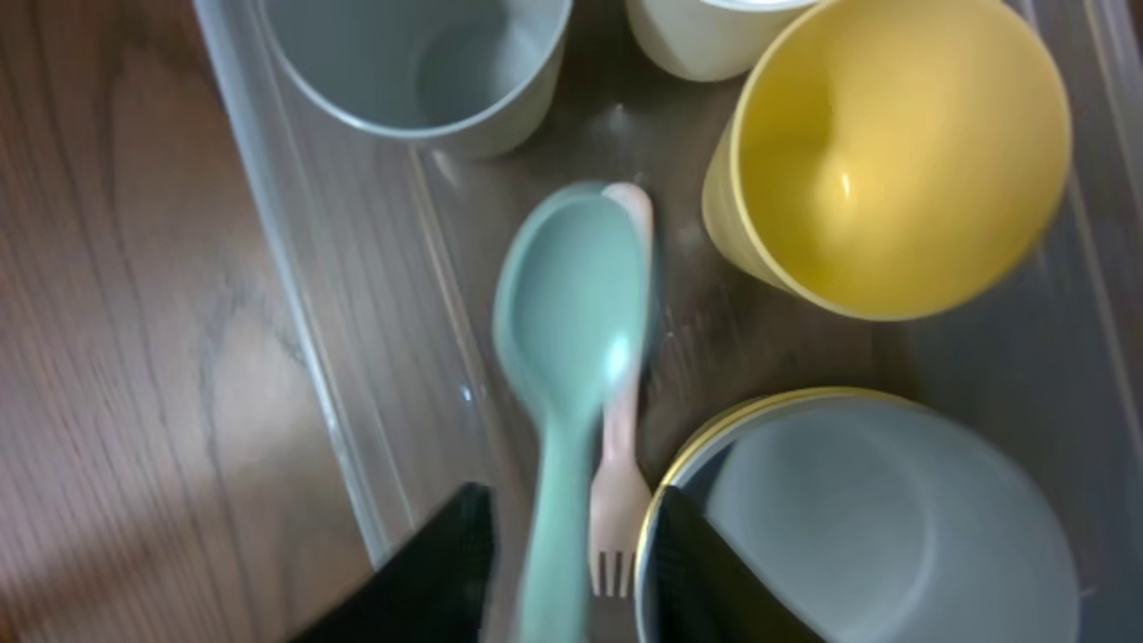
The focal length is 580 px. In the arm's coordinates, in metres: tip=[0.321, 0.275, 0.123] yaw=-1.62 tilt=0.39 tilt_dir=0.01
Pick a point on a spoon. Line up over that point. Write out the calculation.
Spoon: at (574, 288)
Spot straight below the gripper: (575, 396)
Gap right in the image: about -0.001 m
Gap up in the image: about 0.042 m
Image right, in the arm's axes = (cos(yaw), sin(yaw)) = (cos(-1.62), sin(-1.62)) = (-0.049, -0.999)
Image up, in the arm's axes = (-sin(yaw), cos(yaw)) = (0.999, -0.049)
Move = gap right * image right + gap up * image up = -0.001 * (-0.049, -0.999) + 0.042 * (0.999, -0.049) = (0.042, -0.001) m
New position = tip + move = (0.321, 0.275) + (0.042, -0.001) = (0.363, 0.274) m
Distance to move = sqrt(0.042^2 + (-0.001)^2) = 0.042 m
Lined up before the move (within 0.02 m)? 0.042 >= 0.02, so no
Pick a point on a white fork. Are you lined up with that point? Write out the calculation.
White fork: at (620, 493)
Spot straight below the gripper: (575, 396)
Gap right in the image: about 0.018 m
Gap up in the image: about -0.035 m
Image right, in the arm's axes = (cos(yaw), sin(yaw)) = (cos(-1.62), sin(-1.62)) = (-0.049, -0.999)
Image up, in the arm's axes = (-sin(yaw), cos(yaw)) = (0.999, -0.049)
Move = gap right * image right + gap up * image up = 0.018 * (-0.049, -0.999) + (-0.035) * (0.999, -0.049) = (-0.036, -0.016) m
New position = tip + move = (0.321, 0.275) + (-0.036, -0.016) = (0.285, 0.259) m
Distance to move = sqrt((-0.036)^2 + (-0.016)^2) = 0.039 m
Lined up (within 0.02 m)? 0.039 >= 0.02, so no
